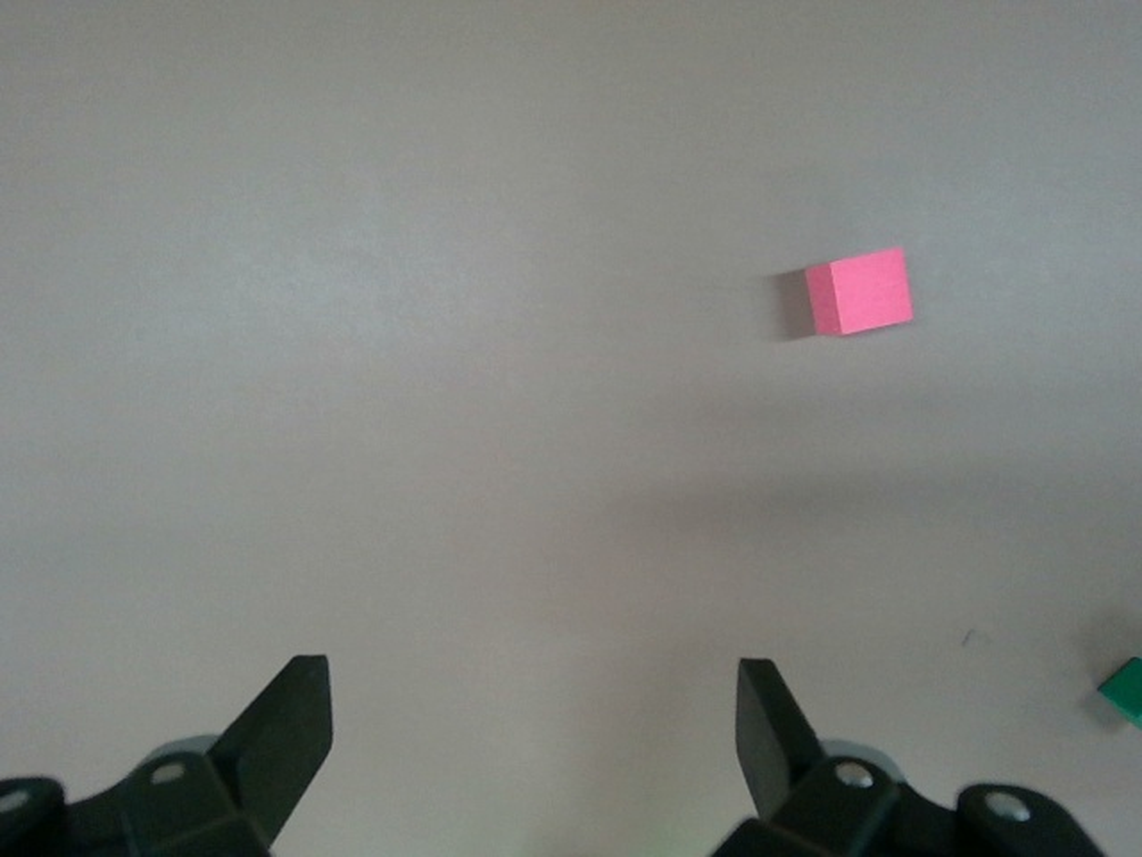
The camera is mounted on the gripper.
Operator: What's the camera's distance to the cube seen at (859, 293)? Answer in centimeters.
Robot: 55.1cm
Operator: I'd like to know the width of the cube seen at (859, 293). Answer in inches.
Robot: 3.0in
